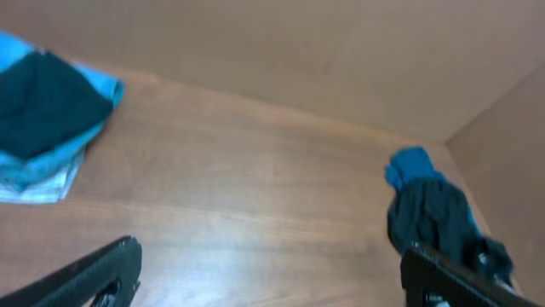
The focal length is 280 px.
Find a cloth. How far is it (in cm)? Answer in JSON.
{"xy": [54, 107], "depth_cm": 46.6}
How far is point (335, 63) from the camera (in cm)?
76.7
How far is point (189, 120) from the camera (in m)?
0.708
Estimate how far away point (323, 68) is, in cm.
78.0
